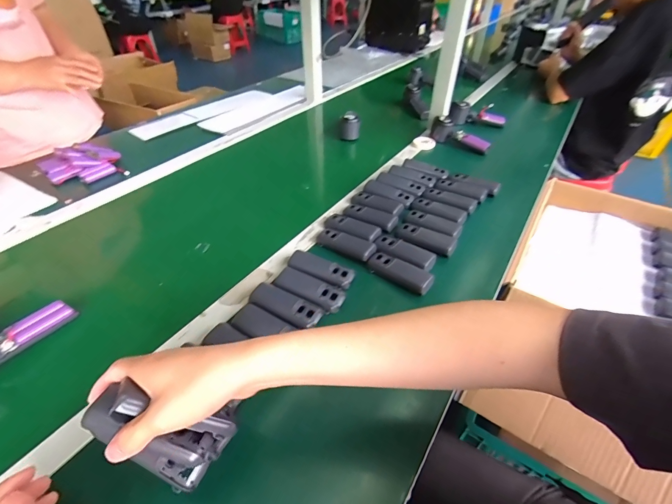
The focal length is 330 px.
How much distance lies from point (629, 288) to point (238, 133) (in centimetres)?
104.2

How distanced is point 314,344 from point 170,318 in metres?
0.71

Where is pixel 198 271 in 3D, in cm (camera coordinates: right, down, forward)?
(-34.7, 5.0, 84.5)

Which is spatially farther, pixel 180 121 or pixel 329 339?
pixel 180 121

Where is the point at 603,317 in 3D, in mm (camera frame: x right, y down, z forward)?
(203, 50, 255)

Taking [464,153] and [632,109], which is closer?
[464,153]

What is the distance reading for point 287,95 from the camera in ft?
3.76

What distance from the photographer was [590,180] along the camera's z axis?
52.14 inches

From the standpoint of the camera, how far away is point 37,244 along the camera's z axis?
3.112ft

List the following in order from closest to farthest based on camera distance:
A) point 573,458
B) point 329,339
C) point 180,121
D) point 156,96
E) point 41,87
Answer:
point 329,339, point 573,458, point 41,87, point 180,121, point 156,96

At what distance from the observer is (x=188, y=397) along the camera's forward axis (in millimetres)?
253

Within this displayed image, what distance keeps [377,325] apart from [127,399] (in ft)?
0.69

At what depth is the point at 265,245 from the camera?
0.90 metres

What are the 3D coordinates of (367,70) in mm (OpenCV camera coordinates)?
(134, -759, 1399)

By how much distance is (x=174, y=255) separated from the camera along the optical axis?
829 mm

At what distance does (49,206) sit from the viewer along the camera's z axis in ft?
2.21

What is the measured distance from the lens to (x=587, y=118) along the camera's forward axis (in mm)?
1142

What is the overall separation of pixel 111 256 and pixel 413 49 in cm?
162.4

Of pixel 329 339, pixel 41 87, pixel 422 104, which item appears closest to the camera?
pixel 329 339

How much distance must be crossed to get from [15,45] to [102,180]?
0.35m

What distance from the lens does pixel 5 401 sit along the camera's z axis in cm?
42.6

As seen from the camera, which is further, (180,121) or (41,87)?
(180,121)

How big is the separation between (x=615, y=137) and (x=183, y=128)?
1427 millimetres
